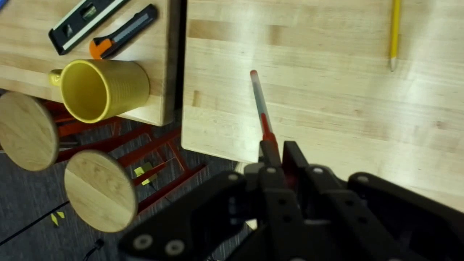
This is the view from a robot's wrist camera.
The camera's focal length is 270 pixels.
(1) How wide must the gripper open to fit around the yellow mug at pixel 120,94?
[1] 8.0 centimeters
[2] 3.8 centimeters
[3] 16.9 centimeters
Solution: [1] 8.0 centimeters
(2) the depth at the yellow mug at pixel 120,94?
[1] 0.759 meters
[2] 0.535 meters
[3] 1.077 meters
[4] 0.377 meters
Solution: [4] 0.377 meters
